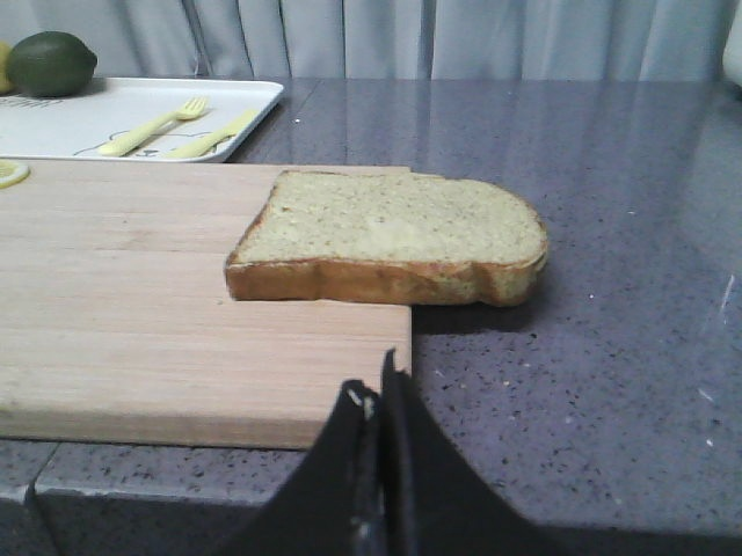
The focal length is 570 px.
[request] How far must I translate sideways so my jaws align with the bread, in mm? A rough figure will do.
[reply] 5 millimetres right.
[request] How far ahead of the fingertips is the bread, measured along the gripper's pointing direction?
(a) 154 millimetres
(b) 108 millimetres
[reply] (a)
